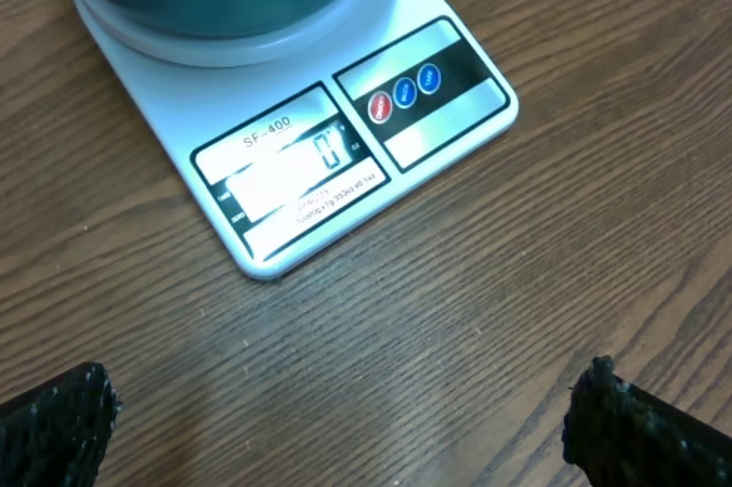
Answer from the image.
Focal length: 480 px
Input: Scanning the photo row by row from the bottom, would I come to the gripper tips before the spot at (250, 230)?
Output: yep
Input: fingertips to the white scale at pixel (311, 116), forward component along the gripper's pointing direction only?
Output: around 5.5 in
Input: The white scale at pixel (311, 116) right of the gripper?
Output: nope
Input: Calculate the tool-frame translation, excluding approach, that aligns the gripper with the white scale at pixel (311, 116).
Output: left by 0.7 in, up by 0.8 in
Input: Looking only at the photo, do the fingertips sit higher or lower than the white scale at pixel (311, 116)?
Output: lower
